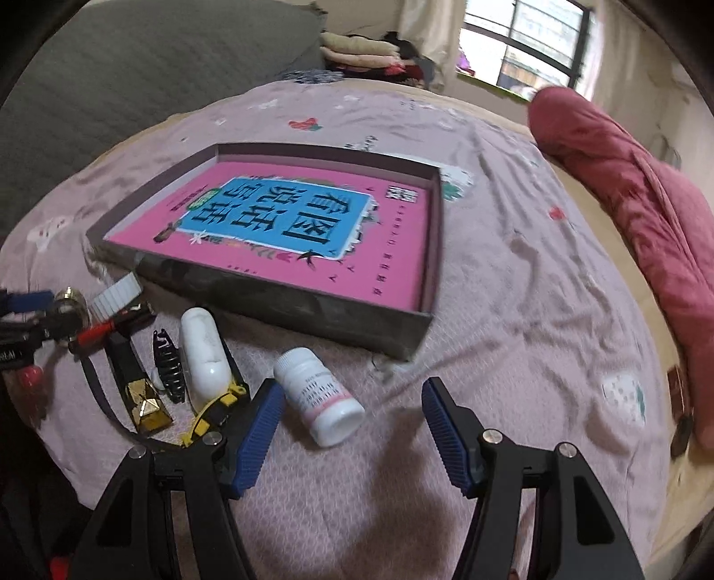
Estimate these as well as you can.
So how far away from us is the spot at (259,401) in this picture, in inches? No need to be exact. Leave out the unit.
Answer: 4
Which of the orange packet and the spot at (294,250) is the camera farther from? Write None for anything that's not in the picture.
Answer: None
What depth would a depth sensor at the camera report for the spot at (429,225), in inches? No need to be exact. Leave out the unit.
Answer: 9
